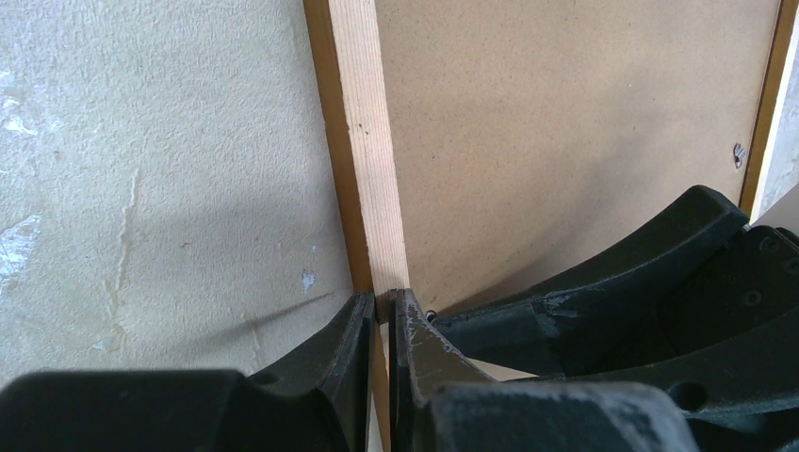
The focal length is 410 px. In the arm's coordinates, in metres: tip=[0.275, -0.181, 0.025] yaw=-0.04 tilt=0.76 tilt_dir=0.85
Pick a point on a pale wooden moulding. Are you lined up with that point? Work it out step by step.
Pale wooden moulding: at (363, 141)
Going straight down, the gripper lands at: (364, 283)
Error right in the picture ≈ -0.007 m
Error up in the picture ≈ 0.057 m
Picture right, in the arm's axes = (cos(yaw), sin(yaw)) = (cos(-0.04), sin(-0.04)) = (0.999, -0.040)
Picture up, in the arm's axes = (-sin(yaw), cos(yaw)) = (0.040, 0.999)
Move = error right × picture right + error up × picture up = -0.007 × (0.999, -0.040) + 0.057 × (0.040, 0.999) = (-0.005, 0.057) m
New position = tip + move = (0.275, -0.181) + (-0.005, 0.057) = (0.270, -0.124) m
Length of the move = √((-0.005)² + 0.057²) = 0.057 m
Lined up (within 0.02 m)? 0.057 ≥ 0.02, so no
